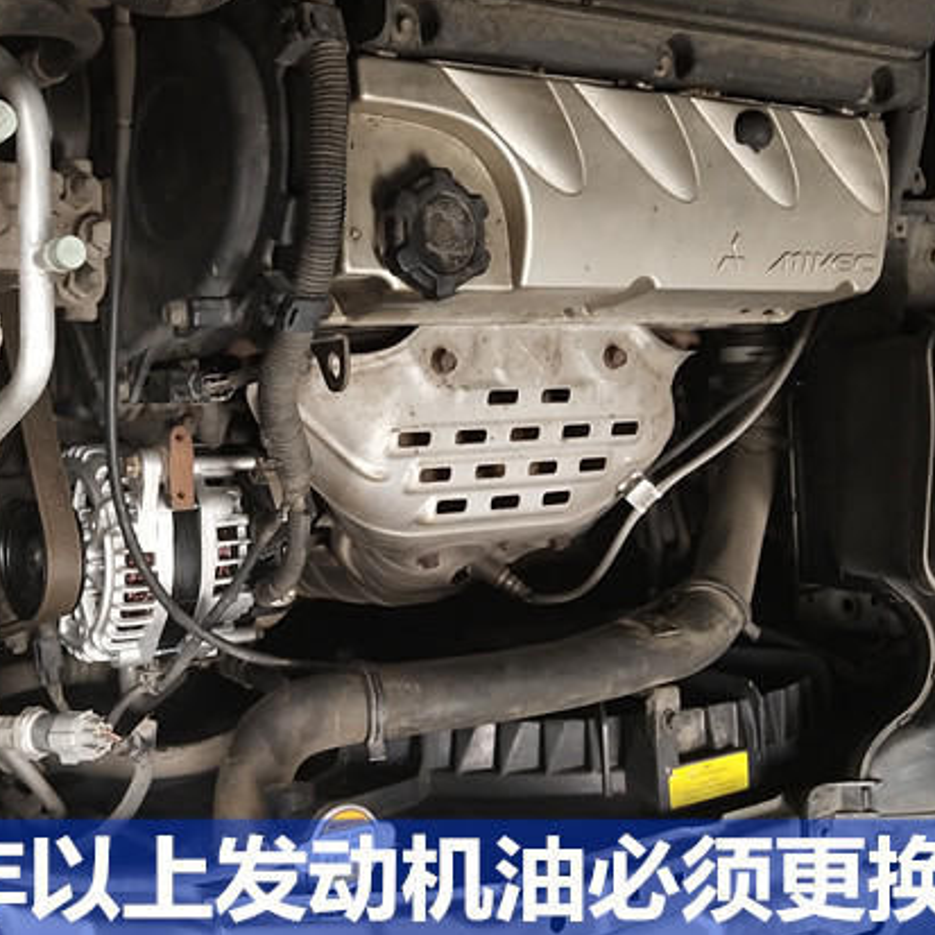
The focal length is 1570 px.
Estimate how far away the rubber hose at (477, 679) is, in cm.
94.9
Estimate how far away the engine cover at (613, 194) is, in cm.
80.3
